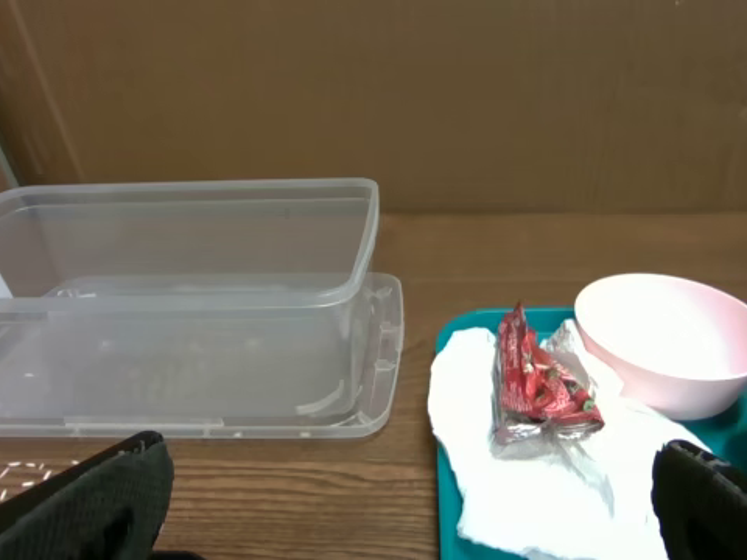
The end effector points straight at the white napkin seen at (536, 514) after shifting 6.0 cm right and 14.1 cm down.
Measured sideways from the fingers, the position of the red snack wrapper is 7.8 cm right.
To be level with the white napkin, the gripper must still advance 10.3 cm.
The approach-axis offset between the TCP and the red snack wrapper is 16.5 cm.
